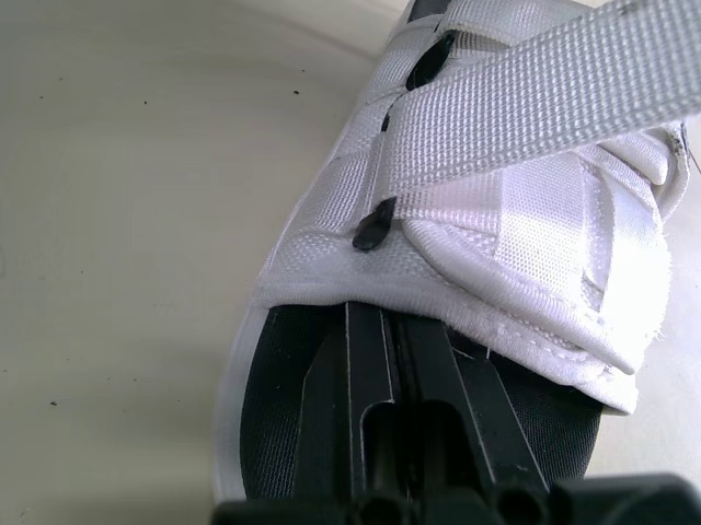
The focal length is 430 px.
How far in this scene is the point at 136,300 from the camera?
0.106 meters

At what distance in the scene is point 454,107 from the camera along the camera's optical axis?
7.3cm

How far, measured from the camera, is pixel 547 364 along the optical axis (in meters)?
0.077

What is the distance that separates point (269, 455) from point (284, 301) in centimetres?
3.0

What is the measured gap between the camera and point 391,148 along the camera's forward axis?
0.257 feet

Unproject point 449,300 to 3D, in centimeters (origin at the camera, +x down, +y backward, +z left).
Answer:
(0.6, -7.1, -1.6)

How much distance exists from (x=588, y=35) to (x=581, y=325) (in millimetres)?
48

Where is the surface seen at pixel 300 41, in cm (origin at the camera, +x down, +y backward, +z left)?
(-9.6, -18.2, 2.3)

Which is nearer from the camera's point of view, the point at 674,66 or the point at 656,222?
the point at 674,66

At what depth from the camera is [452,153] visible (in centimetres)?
7.1

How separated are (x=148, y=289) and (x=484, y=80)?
0.297 ft

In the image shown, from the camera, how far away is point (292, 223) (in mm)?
97

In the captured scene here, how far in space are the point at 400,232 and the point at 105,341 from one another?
0.244 ft

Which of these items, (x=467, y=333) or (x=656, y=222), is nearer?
(x=467, y=333)

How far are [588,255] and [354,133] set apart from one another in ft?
0.185

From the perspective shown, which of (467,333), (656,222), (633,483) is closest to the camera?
(633,483)

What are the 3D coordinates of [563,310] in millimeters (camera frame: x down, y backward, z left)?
(8, -75, -37)

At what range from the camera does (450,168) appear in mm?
71

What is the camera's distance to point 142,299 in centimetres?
10.6

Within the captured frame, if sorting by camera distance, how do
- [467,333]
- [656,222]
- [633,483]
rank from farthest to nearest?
[656,222], [467,333], [633,483]

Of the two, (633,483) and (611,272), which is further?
(611,272)

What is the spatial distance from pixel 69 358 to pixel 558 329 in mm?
103

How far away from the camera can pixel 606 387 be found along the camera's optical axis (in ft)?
0.280
